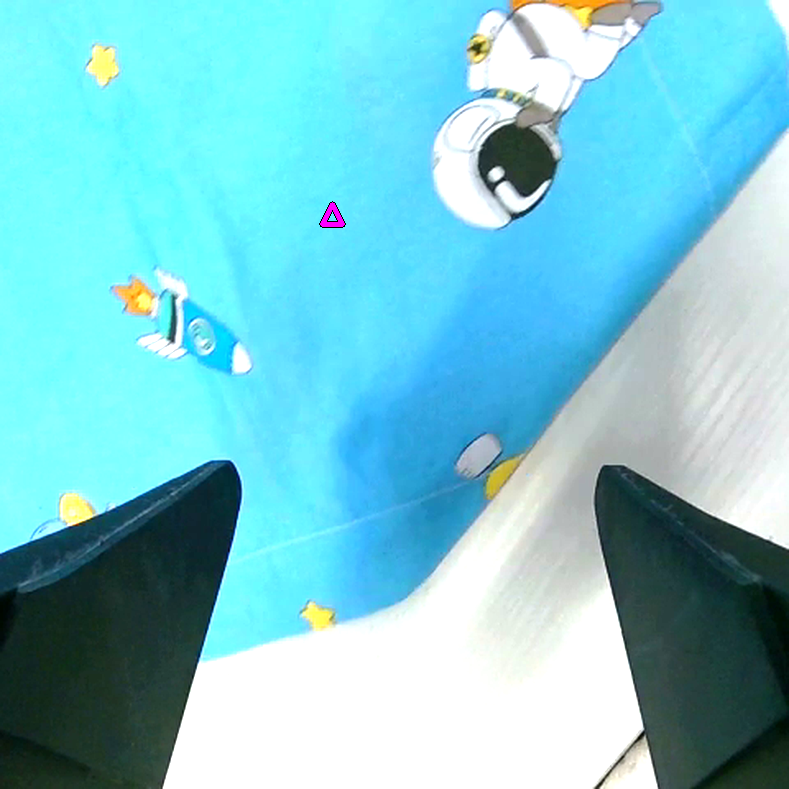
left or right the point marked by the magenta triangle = Left
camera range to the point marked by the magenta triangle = 19.4cm
